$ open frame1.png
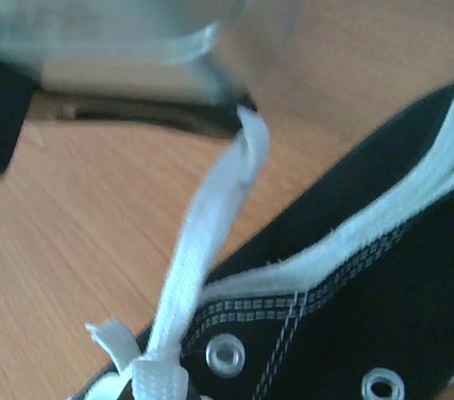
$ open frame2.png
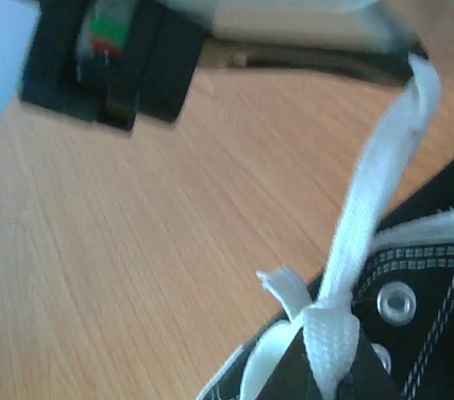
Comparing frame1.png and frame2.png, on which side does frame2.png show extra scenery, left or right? left
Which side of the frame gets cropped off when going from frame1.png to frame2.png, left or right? right
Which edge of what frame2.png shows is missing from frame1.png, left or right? left
